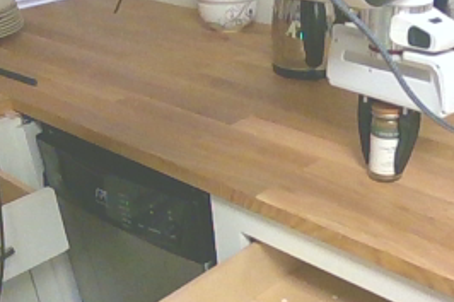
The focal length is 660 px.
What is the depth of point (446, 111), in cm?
79.1
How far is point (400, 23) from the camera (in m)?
0.771
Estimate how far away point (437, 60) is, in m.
0.766
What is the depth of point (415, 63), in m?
0.801
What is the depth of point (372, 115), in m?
0.883
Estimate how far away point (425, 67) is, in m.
0.792
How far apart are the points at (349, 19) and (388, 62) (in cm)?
8.8
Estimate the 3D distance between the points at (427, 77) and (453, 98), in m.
0.041
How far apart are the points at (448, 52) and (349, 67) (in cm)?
14.8
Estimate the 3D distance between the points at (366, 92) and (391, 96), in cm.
4.4
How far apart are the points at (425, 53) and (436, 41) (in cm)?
2.4
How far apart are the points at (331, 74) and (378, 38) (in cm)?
12.0
